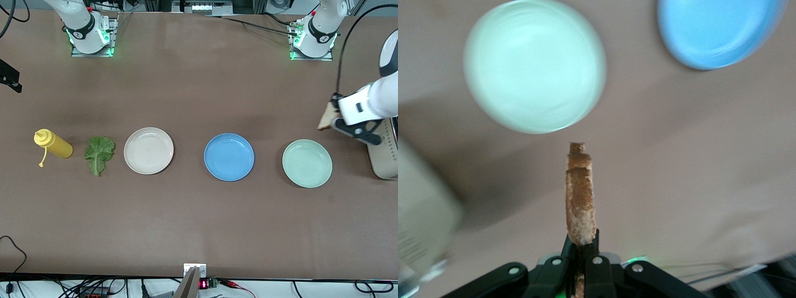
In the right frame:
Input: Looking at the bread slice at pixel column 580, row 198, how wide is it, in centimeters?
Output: About 1.7 centimeters across.
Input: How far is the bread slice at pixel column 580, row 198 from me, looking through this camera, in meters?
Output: Maybe 0.148 meters.
